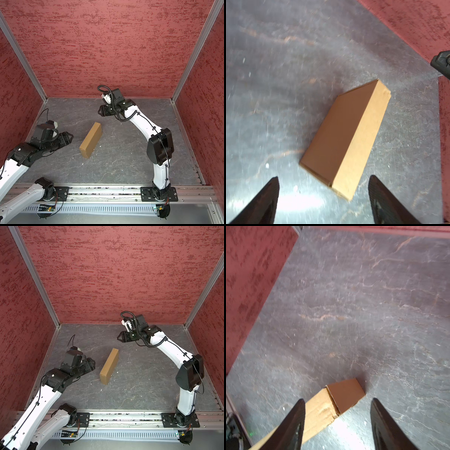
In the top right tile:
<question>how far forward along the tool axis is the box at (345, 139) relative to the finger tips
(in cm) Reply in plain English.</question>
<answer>The approach-axis offset between the TCP and the box at (345, 139) is 10.6 cm.</answer>
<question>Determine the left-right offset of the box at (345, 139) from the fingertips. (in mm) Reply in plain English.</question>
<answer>The left/right displacement of the box at (345, 139) relative to the tool tip is 39 mm to the right.</answer>
